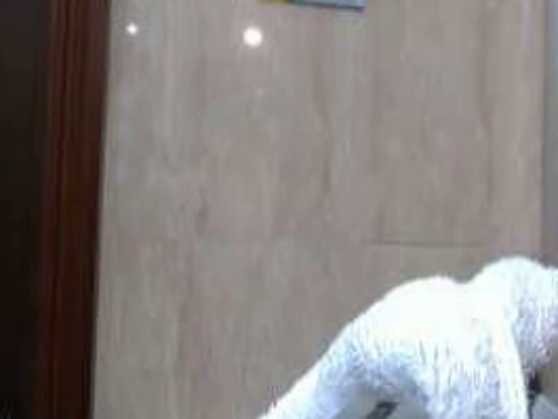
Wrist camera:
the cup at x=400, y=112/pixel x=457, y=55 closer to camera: Cup not found
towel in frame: Yes
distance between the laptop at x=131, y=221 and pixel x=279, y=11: Laptop not visible
